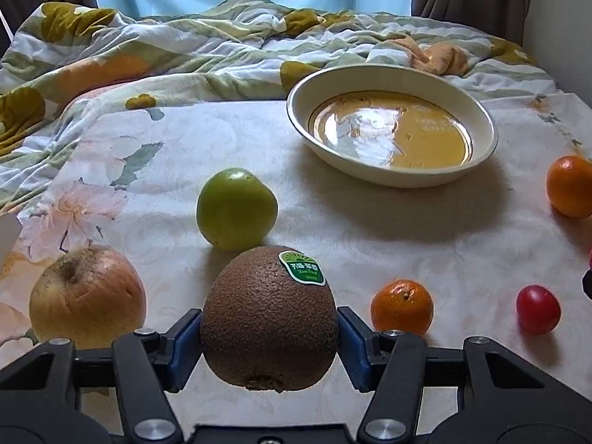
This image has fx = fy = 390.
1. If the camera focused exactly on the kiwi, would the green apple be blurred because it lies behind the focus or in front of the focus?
behind the focus
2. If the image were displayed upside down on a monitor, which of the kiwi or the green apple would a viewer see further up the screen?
the kiwi
